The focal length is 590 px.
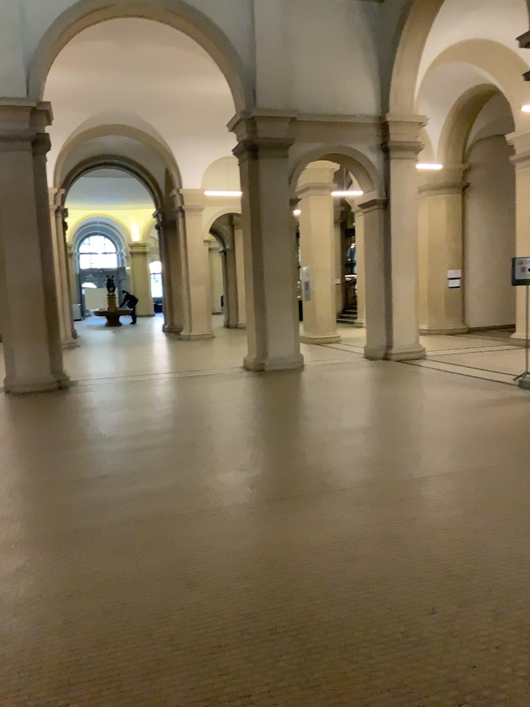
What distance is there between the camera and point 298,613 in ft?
9.07

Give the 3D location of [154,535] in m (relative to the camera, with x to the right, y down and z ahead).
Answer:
(-0.68, 1.19, 3.66)

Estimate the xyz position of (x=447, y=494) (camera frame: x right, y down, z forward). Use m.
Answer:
(1.30, 1.05, 4.15)

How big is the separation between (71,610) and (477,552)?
7.16 ft

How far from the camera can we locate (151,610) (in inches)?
111

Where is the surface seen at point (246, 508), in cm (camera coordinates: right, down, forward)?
(-13, 113, 407)

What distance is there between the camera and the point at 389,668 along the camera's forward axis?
2355mm

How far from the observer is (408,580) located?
119 inches

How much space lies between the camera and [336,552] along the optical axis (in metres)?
3.37

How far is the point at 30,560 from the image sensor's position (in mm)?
3398

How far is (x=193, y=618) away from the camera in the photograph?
2.75 meters

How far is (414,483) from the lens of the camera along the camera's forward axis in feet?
14.4

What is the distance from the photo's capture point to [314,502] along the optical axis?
4.13 metres

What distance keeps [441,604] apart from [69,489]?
9.69 feet

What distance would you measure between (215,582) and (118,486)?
1.76m
